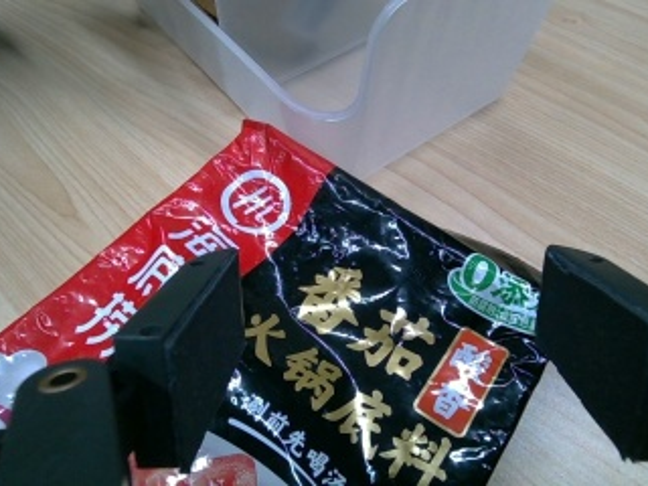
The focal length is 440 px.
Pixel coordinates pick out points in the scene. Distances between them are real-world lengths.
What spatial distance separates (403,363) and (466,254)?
0.04 meters

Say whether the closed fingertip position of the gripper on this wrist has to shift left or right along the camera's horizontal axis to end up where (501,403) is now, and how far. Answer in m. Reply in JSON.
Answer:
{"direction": "right", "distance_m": 0.035}

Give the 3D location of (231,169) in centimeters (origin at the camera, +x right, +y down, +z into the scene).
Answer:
(-3.4, -2.8, 16.8)

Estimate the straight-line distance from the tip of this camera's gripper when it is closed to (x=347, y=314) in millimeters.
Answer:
37

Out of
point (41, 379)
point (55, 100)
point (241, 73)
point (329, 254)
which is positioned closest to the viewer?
point (41, 379)

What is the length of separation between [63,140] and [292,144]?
5.10 inches

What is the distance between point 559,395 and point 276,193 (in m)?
0.13

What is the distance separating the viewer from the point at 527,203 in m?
0.20

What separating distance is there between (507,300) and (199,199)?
112mm

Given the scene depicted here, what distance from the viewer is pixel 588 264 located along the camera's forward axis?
0.08m

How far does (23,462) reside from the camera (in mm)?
49

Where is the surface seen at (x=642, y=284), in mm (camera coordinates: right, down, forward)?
(56, 7, 73)

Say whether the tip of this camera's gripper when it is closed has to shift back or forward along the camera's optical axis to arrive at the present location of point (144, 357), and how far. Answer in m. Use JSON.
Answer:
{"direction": "back", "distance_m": 0.047}

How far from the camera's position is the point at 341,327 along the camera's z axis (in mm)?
143

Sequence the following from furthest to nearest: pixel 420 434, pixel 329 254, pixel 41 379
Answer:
pixel 329 254 → pixel 420 434 → pixel 41 379

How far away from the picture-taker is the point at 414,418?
12.7 centimetres

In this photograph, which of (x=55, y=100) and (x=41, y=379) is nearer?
(x=41, y=379)

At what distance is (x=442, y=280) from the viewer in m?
0.14

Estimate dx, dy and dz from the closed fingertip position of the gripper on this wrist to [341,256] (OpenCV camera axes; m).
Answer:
(-0.010, -0.004, 0.040)

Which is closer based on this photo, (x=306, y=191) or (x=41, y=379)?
(x=41, y=379)

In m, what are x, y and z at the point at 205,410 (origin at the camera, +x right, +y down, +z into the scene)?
(-0.020, 0.029, 0.076)

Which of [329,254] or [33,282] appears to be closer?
[329,254]

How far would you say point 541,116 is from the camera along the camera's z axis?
0.752 ft

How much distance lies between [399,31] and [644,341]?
4.64 inches

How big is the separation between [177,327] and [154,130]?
0.18 metres

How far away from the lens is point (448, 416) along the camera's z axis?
0.12m

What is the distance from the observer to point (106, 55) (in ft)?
0.86
